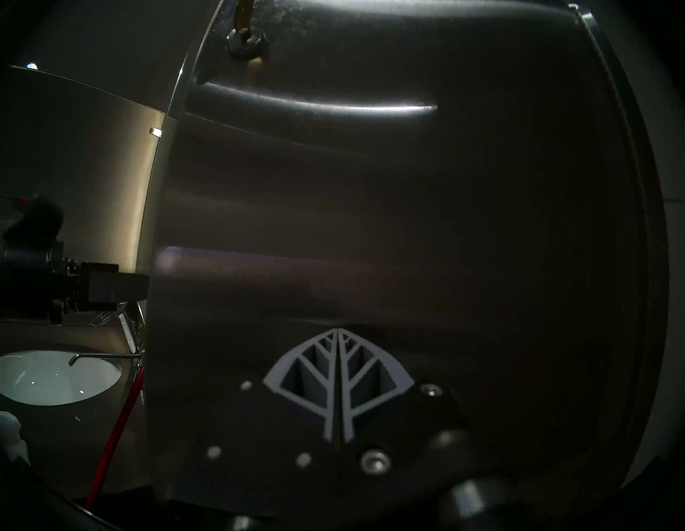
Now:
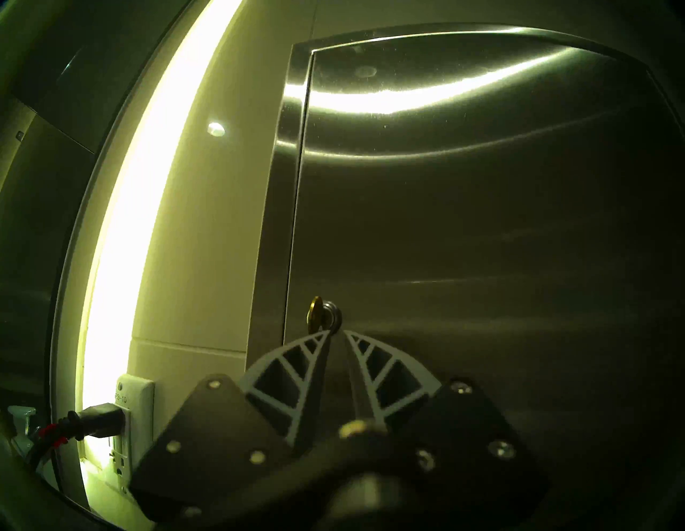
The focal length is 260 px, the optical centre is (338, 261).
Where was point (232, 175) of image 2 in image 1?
hidden
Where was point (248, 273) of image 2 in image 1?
hidden
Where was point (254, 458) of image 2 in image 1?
on the gripper
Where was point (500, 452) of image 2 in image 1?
on the gripper
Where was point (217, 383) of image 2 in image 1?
on the gripper
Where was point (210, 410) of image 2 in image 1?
on the gripper
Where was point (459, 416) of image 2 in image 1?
on the gripper
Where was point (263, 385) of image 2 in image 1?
on the gripper
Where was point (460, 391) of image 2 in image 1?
on the gripper
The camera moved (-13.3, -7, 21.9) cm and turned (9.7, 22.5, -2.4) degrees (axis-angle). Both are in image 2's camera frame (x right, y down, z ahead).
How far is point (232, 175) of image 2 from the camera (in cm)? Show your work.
In image 1: hidden, so can't triangulate
Estimated depth ≈ 22.9 cm
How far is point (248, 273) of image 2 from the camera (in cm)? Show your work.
In image 1: hidden, so can't triangulate
Estimated depth ≈ 19.7 cm
